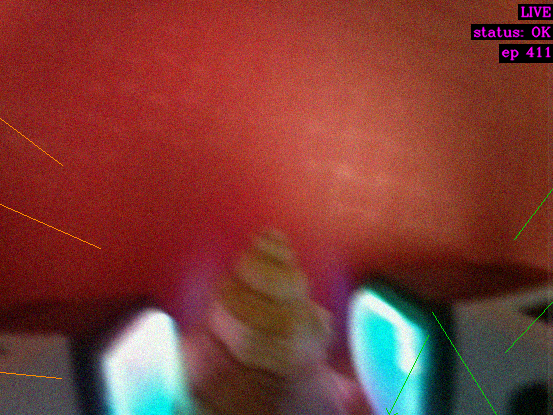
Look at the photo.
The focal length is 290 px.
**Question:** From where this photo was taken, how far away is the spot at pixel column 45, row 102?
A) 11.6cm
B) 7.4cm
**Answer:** B)

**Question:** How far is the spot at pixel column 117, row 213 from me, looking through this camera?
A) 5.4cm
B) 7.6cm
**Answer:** B)

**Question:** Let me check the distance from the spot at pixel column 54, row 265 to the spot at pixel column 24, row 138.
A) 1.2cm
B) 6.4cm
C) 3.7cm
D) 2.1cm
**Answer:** C)

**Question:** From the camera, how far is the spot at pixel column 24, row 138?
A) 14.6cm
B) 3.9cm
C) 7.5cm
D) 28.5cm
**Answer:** C)

